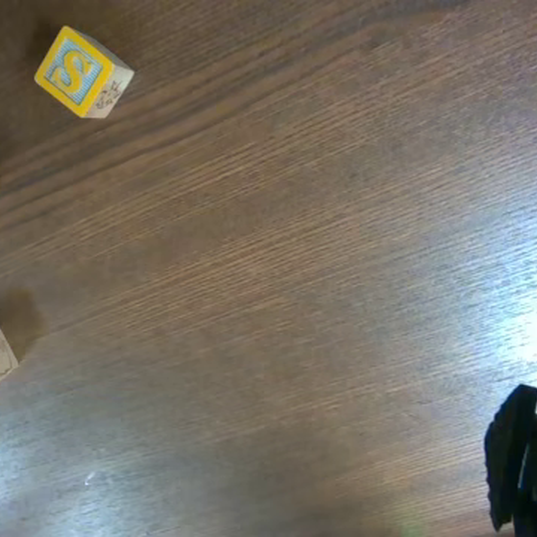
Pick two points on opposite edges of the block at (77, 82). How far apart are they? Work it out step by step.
Real size ≈ 3.2 cm
Endpoints: (63, 103), (102, 47)
Apparent size = √((102 - 63)² + (103 - 47)²) = 68 px
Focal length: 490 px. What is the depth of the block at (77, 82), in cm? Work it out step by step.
Distance = focal length × real size / apparent size = 490 × 3.2 / 68 = 23.1 cm
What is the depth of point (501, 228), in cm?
24.8
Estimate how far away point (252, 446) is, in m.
0.307
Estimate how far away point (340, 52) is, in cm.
23.6
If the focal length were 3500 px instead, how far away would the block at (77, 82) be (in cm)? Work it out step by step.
Distance = focal length × real size / apparent size = 3500 × 3.2 / 68 = 164.7 cm
